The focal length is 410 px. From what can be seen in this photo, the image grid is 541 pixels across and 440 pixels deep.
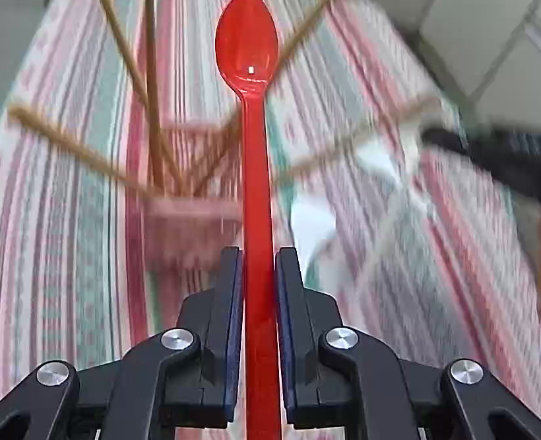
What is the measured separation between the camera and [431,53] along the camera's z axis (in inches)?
47.25

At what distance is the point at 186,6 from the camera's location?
54.8 cm

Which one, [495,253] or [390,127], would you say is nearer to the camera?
[495,253]

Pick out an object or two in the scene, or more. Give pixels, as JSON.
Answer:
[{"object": "long red spoon", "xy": [249, 119]}]

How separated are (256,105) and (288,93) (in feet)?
1.223

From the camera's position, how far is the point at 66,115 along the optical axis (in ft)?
1.264

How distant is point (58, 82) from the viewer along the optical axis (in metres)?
0.406

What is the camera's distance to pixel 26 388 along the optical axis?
61mm

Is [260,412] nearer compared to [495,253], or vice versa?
[260,412]

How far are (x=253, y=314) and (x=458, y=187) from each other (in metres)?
0.445

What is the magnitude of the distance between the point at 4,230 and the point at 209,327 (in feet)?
0.991

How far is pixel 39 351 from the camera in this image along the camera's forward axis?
10.29 inches

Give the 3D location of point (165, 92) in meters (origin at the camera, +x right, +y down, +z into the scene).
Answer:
(-0.123, -0.146, 0.443)

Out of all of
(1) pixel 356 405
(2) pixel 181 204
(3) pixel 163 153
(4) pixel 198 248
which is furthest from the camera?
(4) pixel 198 248

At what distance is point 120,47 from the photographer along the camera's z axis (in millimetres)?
238

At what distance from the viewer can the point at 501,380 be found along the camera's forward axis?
352 millimetres

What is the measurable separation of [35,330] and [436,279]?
375 millimetres

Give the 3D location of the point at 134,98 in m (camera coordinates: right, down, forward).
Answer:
(-0.155, -0.134, 0.425)
